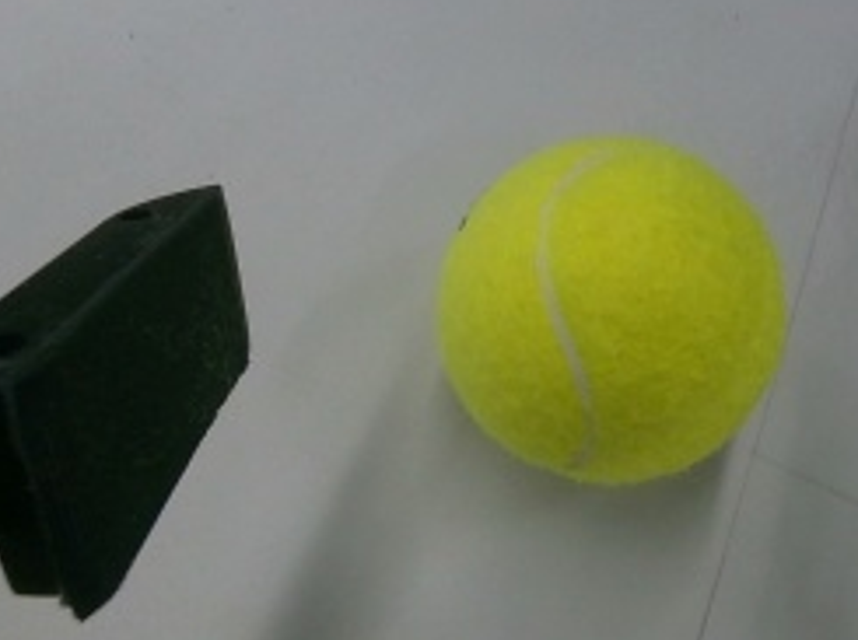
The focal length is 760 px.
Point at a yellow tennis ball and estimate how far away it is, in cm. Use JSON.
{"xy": [611, 306], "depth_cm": 11.9}
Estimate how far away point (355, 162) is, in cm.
19.5
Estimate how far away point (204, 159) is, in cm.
18.8
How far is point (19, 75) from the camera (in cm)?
18.9
